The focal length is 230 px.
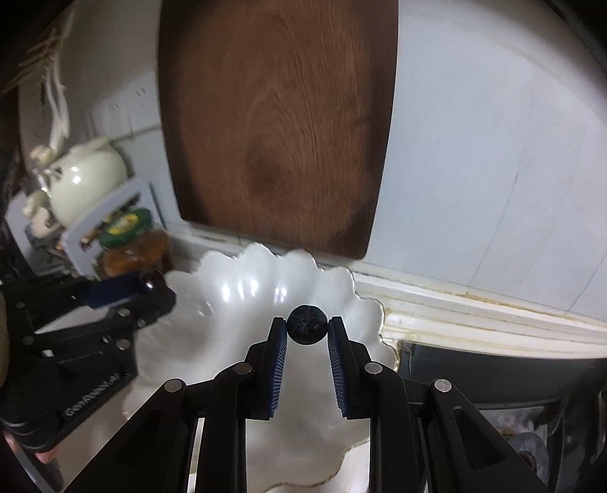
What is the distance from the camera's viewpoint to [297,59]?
14.1 cm

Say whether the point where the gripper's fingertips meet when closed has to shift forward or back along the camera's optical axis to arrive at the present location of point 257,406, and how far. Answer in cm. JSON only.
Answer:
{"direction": "back", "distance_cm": 6.8}

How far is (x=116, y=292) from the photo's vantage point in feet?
0.40

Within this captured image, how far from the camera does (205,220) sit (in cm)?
29.5

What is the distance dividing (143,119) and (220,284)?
28.3cm

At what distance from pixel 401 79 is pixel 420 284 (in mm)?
245

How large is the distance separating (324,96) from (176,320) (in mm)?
292

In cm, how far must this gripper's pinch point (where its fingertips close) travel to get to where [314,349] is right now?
14.9

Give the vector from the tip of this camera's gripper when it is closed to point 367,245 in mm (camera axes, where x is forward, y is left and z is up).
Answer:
(106, -61, 52)

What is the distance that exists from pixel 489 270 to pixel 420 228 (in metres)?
0.12

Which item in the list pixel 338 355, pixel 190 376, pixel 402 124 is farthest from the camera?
pixel 190 376

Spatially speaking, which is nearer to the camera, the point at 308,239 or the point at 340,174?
the point at 340,174

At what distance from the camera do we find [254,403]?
6.2 centimetres

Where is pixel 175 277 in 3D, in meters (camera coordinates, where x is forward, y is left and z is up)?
(0.263, 0.166, -0.021)

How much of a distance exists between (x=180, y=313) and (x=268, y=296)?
119 mm

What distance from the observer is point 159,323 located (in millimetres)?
235

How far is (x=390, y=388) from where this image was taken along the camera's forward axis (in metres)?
0.06

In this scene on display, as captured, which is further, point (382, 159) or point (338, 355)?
point (382, 159)

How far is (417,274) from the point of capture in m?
0.28

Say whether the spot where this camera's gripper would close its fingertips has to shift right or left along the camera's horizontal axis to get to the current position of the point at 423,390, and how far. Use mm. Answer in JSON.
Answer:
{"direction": "right", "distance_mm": 38}

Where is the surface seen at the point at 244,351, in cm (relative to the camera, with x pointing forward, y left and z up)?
(25.7, 7.4, -10.8)

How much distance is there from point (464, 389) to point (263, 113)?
1.237 ft

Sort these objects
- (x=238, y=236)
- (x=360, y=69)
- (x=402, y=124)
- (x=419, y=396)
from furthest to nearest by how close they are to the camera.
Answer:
(x=238, y=236), (x=402, y=124), (x=360, y=69), (x=419, y=396)

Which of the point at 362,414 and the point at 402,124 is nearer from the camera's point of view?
the point at 362,414

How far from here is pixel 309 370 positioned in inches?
9.52

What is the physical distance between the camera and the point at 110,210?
0.797ft

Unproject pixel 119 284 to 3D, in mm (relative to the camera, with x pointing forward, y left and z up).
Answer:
(123, 130, -17)
